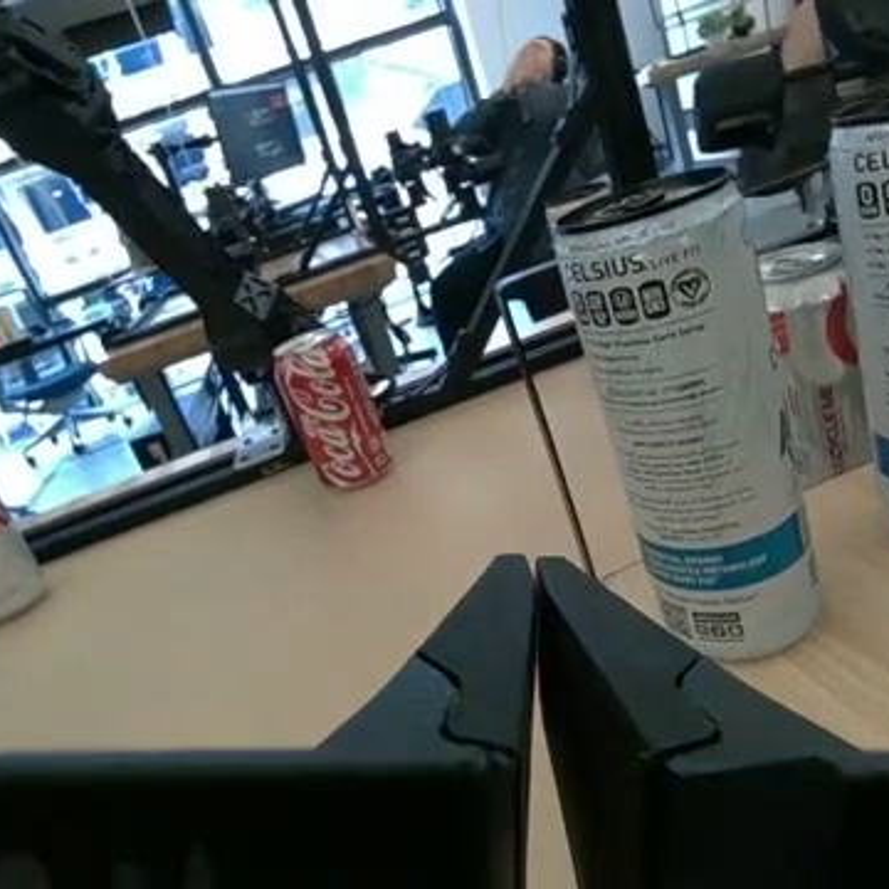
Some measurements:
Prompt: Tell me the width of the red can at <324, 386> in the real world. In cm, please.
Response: It's about 6.6 centimetres across.

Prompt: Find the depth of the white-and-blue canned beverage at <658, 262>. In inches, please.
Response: I'd estimate 9.0 inches.

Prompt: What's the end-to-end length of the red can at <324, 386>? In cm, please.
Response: 13.3 centimetres, roughly.

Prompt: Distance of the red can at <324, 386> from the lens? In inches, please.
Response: I'd estimate 25.6 inches.

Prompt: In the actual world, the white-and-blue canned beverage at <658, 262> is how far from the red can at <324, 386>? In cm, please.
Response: Around 45.3 centimetres, point to point.

